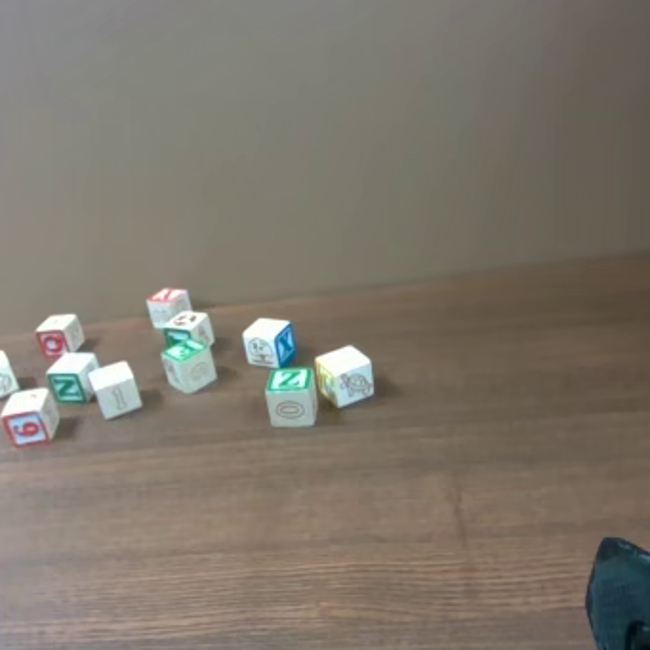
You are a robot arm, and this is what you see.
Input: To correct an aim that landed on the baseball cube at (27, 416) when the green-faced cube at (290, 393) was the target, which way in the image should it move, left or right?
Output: right
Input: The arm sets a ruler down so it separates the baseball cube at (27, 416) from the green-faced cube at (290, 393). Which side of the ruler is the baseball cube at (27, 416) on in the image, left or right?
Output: left
